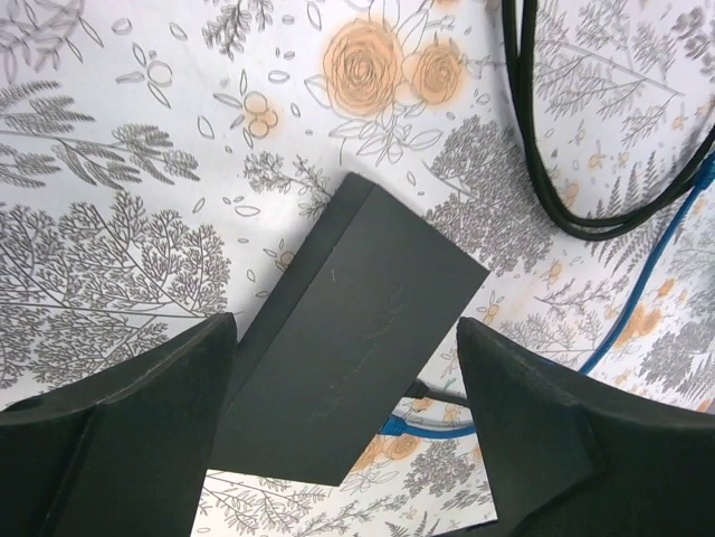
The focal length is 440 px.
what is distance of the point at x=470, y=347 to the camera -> approximately 0.133 m
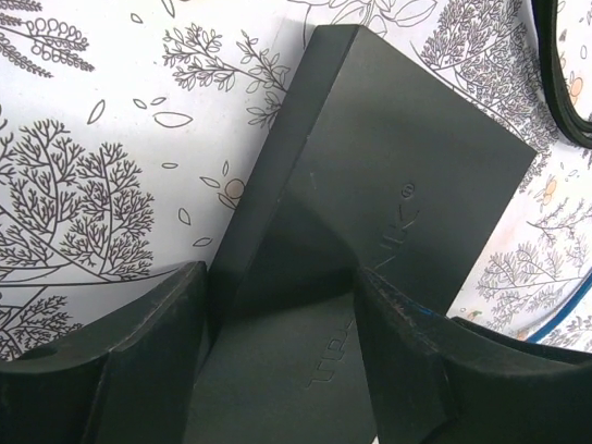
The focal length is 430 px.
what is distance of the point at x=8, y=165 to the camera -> approximately 0.107 m
